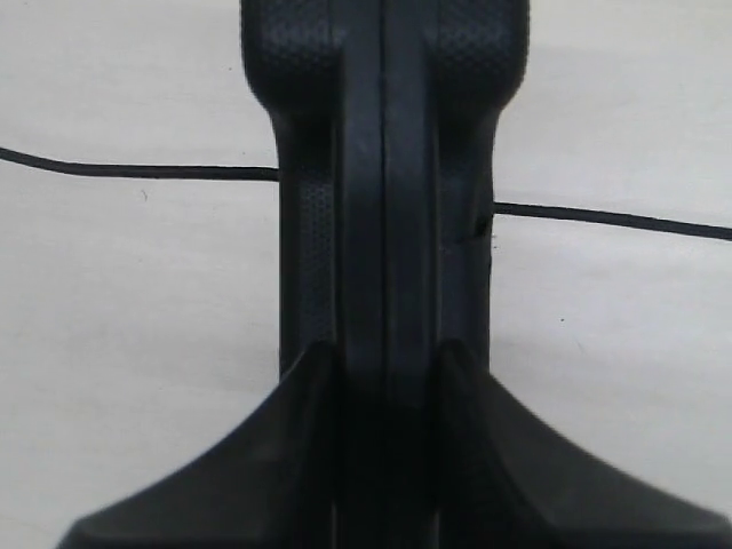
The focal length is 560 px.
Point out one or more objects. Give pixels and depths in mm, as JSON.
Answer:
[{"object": "case", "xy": [383, 172], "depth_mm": 107}]

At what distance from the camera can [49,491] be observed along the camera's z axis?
0.339 meters

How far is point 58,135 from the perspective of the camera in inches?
13.16

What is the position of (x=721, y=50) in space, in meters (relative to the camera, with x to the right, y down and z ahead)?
(0.192, -0.108, 0.306)

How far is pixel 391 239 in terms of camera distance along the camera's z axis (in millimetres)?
106

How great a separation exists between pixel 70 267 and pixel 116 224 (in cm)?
3.7

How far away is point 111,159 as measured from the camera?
332mm

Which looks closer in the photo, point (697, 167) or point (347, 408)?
point (347, 408)

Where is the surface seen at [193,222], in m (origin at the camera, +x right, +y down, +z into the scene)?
(-0.099, -0.017, 0.329)

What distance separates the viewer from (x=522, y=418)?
8.4 cm

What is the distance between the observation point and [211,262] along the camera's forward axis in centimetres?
32.9

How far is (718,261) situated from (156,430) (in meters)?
0.331

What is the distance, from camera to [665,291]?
1.020 ft

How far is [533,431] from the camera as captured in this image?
0.079 metres

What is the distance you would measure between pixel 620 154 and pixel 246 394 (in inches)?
9.83

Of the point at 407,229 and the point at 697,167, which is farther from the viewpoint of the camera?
the point at 697,167

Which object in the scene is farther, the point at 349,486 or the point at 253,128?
the point at 253,128
